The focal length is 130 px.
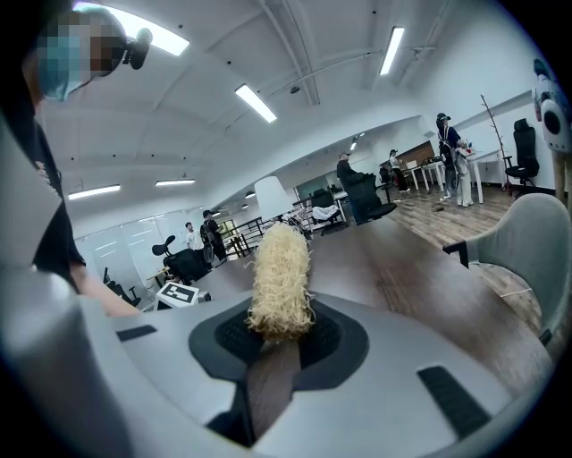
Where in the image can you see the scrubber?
[281,279]

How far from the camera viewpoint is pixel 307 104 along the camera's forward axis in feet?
10.053

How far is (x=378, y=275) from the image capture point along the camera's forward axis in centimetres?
28.1

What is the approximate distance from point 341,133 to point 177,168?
5.266 meters

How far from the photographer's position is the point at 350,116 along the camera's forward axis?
285.5 cm

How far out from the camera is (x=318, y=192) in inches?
134.16

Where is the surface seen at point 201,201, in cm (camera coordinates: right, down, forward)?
(-363.4, -104.1, 530.0)

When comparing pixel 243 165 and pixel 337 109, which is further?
pixel 243 165

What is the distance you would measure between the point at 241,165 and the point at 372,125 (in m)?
4.165

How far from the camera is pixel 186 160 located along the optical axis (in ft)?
12.022

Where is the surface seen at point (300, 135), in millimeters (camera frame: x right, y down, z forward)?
(459, -2586, 3438)

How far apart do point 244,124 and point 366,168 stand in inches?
209.72

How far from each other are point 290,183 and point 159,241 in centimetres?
511.3

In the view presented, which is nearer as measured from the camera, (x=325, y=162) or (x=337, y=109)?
(x=337, y=109)

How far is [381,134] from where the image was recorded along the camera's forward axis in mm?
4528

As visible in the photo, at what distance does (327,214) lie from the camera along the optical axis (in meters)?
2.986

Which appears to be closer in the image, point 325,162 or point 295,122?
point 295,122

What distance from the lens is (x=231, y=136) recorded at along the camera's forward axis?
3.567 metres
